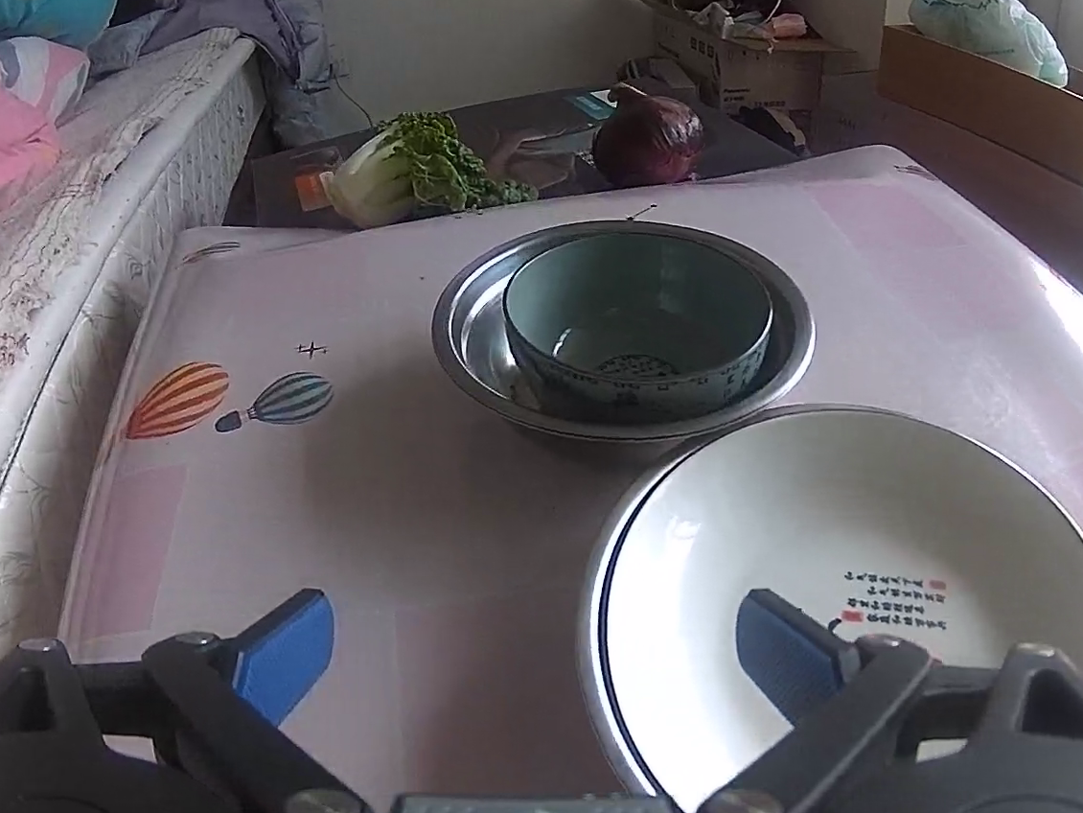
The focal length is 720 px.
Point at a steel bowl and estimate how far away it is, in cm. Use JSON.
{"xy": [472, 347], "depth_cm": 30.9}
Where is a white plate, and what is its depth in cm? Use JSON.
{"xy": [876, 521], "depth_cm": 25.3}
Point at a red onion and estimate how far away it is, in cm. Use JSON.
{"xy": [653, 139], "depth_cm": 56.4}
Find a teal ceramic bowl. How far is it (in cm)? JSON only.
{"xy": [632, 321], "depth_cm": 34.5}
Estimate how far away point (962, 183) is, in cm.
87.9
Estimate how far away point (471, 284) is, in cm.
33.5
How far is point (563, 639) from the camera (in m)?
0.247
